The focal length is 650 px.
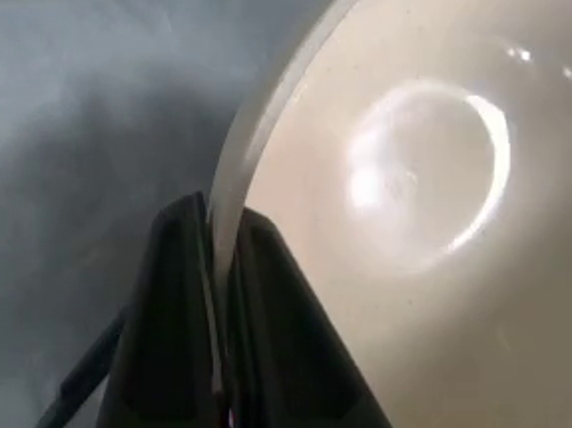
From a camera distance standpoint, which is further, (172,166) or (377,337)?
(172,166)

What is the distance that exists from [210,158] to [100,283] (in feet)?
0.537

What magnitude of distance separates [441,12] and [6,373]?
58.5 centimetres

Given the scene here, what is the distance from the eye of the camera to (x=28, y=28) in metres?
0.549

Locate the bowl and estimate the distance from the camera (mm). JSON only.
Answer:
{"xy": [527, 229], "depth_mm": 195}

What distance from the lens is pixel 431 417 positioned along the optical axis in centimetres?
17.9

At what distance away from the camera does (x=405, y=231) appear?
0.611 feet

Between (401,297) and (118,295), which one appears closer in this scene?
(401,297)

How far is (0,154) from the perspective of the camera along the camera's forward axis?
56.4 centimetres

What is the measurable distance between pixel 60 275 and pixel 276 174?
506 millimetres

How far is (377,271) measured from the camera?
0.184m

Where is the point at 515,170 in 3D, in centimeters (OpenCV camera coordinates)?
(6.1, -1.1, 19.1)

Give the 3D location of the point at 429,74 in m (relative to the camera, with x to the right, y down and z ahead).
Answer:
(0.035, -0.035, 0.175)

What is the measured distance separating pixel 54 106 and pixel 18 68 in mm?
45

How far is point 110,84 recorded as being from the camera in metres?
0.577

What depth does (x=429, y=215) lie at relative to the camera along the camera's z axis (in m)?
0.188

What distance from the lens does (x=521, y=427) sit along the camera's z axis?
18.0cm
